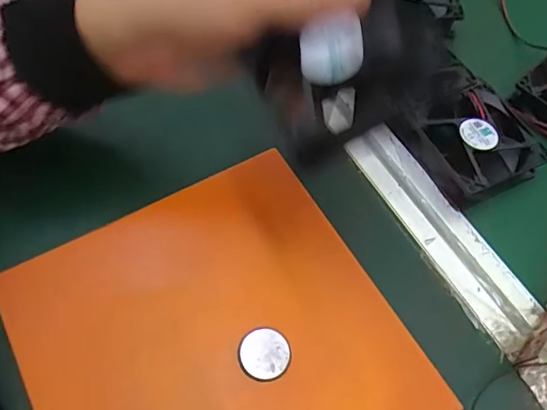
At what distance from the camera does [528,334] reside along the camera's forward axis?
318 mm

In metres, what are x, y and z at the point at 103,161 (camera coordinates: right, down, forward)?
(-0.139, -0.035, 0.406)

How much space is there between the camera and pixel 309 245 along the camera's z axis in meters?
0.314

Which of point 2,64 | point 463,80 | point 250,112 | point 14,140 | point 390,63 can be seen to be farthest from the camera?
point 463,80

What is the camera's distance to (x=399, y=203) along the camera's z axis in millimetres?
362

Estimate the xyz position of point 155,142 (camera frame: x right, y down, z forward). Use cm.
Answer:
(-9.2, -4.9, 38.7)

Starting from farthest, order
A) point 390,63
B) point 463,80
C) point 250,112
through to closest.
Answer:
point 463,80 > point 250,112 > point 390,63

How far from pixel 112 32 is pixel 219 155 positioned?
0.505ft

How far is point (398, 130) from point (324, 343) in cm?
17.7

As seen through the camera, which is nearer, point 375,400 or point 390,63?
point 390,63

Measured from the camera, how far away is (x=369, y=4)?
0.724 feet

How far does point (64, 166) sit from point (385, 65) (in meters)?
0.289

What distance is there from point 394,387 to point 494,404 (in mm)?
76

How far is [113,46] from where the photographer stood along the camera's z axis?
25.3 cm

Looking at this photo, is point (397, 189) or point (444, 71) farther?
point (444, 71)

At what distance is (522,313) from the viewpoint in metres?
0.329

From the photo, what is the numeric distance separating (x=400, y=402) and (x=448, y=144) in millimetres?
191

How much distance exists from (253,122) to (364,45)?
0.147 metres

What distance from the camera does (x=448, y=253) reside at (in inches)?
13.69

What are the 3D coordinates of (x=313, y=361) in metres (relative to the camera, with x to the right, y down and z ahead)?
(0.022, 0.089, 0.285)

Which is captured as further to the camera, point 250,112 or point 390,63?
point 250,112

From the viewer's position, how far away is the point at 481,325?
32.3 cm

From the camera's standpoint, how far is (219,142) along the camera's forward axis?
0.378m
